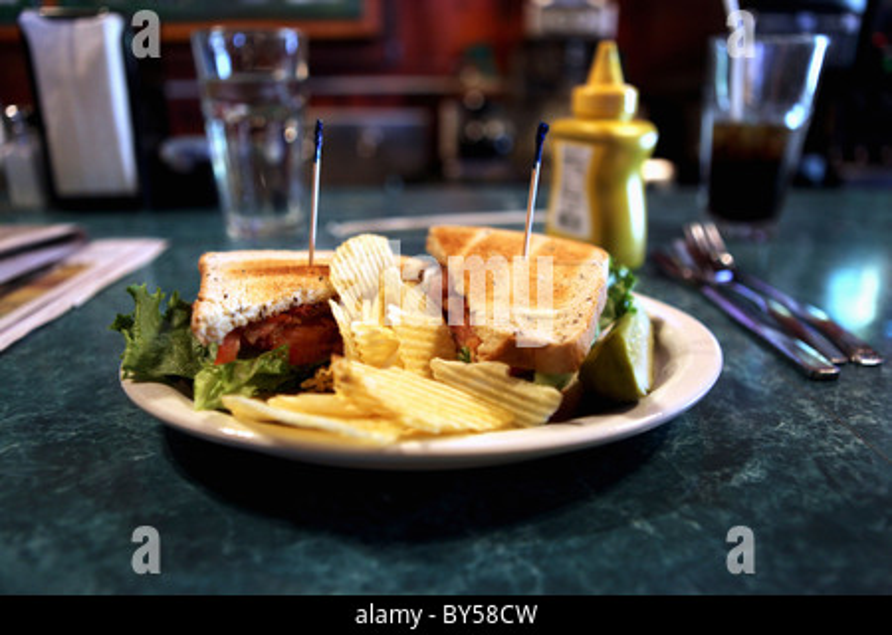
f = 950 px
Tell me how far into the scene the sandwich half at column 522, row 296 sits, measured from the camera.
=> 16.9 in
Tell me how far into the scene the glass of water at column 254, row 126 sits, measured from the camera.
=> 28.8 in
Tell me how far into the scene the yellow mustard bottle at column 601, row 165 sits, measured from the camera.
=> 23.4 in
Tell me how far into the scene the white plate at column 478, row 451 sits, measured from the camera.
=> 13.2 in
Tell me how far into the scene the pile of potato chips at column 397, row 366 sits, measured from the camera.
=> 15.8 in
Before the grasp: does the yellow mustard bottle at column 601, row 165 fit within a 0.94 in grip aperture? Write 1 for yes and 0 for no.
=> 0
